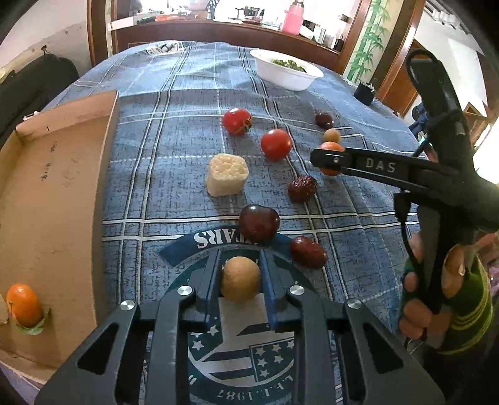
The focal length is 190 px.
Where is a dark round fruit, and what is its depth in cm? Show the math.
Pixel: (259, 223)
Endpoints: (238, 219), (278, 229)
Span in pixels = sqrt((278 - 238)^2 + (229 - 219)^2) = 41 px
Real span ≈ 2.9 cm
Depth = focal length * real span / span in pixels = 190 * 2.9 / 41 = 13.4 cm
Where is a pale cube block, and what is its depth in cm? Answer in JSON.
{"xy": [227, 174], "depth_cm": 14.4}
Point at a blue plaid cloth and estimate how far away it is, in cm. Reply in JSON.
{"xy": [175, 156], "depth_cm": 17.8}
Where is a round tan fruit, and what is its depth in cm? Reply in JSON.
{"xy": [241, 279], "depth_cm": 10.5}
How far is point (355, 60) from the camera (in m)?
0.637
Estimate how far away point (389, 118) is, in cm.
36.5
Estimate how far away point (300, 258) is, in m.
0.133
